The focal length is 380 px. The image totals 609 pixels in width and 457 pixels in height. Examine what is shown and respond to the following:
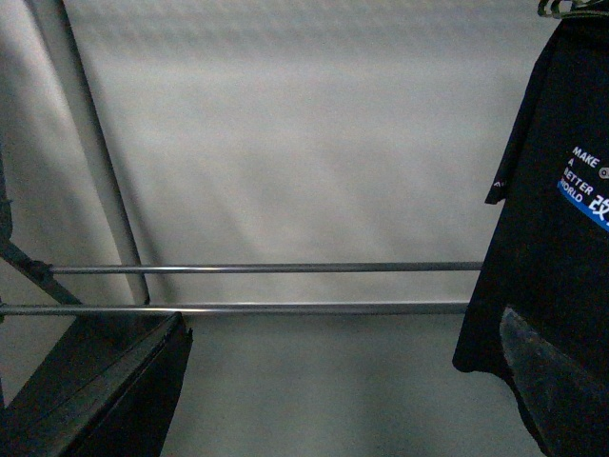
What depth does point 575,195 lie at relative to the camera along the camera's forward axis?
0.599 meters

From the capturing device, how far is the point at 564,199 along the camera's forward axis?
2.043 ft

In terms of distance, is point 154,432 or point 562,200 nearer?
point 154,432

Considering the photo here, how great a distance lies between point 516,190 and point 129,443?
740 mm

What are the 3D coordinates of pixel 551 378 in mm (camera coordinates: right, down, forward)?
(53, 31, 80)

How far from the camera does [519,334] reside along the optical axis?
0.295ft

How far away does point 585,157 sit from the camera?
0.570 m

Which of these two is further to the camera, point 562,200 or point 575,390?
point 562,200

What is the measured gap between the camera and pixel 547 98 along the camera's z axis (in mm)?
606

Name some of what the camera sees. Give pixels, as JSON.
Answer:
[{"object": "shirt", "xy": [547, 248]}]

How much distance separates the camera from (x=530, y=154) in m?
0.643

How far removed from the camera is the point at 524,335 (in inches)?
3.44

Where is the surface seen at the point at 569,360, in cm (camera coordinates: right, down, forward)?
(5.3, 2.6, 7.6)

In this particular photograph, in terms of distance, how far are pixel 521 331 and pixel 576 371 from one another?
0.052ft

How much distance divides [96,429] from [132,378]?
1.2cm

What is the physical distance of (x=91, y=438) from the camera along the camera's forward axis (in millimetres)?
62
